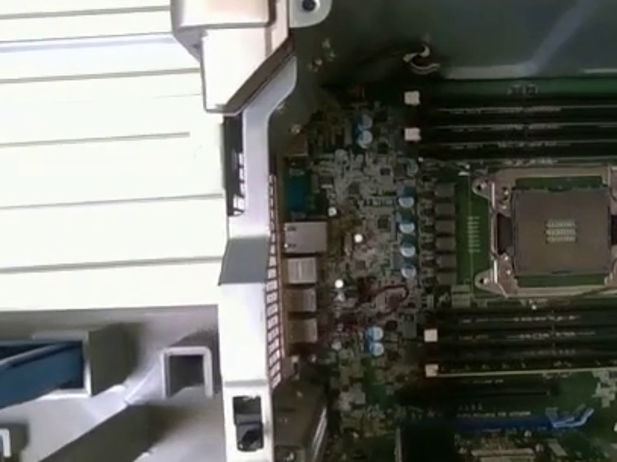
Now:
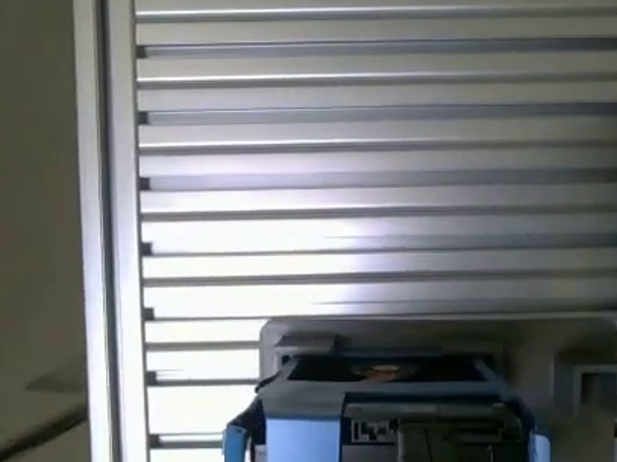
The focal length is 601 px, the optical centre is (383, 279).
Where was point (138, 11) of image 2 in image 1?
out of view
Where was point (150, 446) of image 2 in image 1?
out of view
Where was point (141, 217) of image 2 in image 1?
out of view
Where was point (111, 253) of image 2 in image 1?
out of view
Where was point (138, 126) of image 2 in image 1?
out of view
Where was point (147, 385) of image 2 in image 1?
out of view
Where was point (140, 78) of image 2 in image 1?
out of view
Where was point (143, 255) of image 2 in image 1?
out of view
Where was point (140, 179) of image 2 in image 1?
out of view
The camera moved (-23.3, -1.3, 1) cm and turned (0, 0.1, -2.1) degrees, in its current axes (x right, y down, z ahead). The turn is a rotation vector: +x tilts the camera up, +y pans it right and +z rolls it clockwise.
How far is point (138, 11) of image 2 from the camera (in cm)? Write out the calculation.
Same point in image 1: out of view, so can't triangulate
Depth by eye ≈ 36.0 cm
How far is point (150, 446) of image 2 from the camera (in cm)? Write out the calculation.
Same point in image 1: out of view, so can't triangulate
Depth by eye ≈ 37.1 cm
